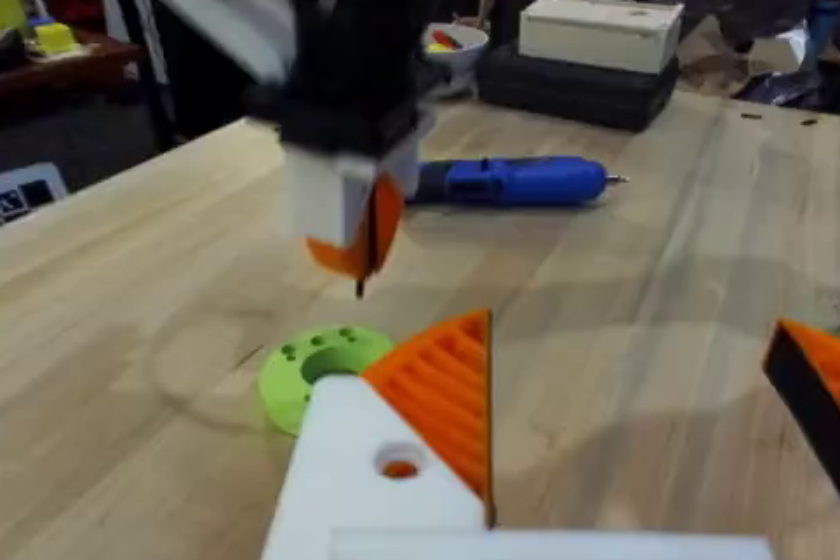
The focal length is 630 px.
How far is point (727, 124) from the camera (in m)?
0.820
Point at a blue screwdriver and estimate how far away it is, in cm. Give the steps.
Pixel: (562, 180)
Edges: (520, 159), (520, 206)
Size in pixels = 206 − 159 = 47 px
Actual size ≈ 4.4 cm
Depth = focal length × actual size / size in pixels = 630 × 4.4 / 47 = 59.0 cm
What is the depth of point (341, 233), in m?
0.319
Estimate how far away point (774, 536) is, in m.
0.329
